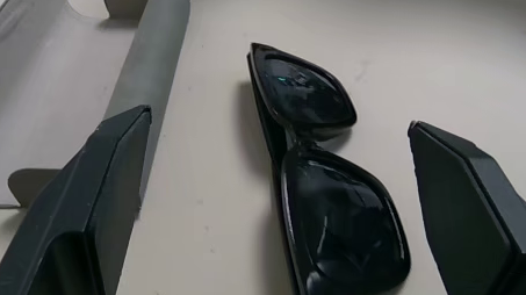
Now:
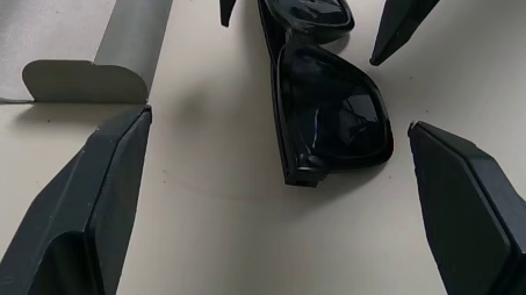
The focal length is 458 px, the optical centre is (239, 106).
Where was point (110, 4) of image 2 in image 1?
[107, 93]
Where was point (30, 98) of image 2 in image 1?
[16, 203]
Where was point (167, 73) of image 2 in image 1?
[163, 173]
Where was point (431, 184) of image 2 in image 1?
on the gripper
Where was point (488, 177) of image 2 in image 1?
on the gripper
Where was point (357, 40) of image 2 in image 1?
[363, 133]
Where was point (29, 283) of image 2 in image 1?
on the gripper
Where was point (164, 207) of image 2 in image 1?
out of view
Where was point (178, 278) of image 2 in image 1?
out of view
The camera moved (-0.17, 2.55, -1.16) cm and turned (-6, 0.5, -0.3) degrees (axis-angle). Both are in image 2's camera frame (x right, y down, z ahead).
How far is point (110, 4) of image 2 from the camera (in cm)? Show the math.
Same point in image 1: (107, 93)
Lens distortion: small
Corrected for the turn = (107, 93) rotated by (6, -0.5, 0.3) degrees = (102, 44)
Parallax in y = 44 − 4 = 40 px
Pixels from centre = 44 − 106 = -62 px
Depth = (focal length × move down − pixels from centre × move ahead) / parallax = (458 × 2.55 − (-62) × (-1.16)) / 40 = (1167.9 − 71.92) / 40 = 1095.98 / 40 = 27.4 cm
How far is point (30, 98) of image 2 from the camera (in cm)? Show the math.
Same point in image 1: (16, 203)
Lens distortion: small
Corrected for the turn = (16, 203) rotated by (6, -0.5, 0.3) degrees = (14, 153)
Parallax in y = 153 − 98 = 55 px
Pixels from centre = 153 − 106 = 47 px
Depth = (focal length × move down − pixels from centre × move ahead) / parallax = (458 × 2.55 − 47 × (-1.16)) / 55 = (1167.9 − (-54.52)) / 55 = 1222.42 / 55 = 22.2 cm
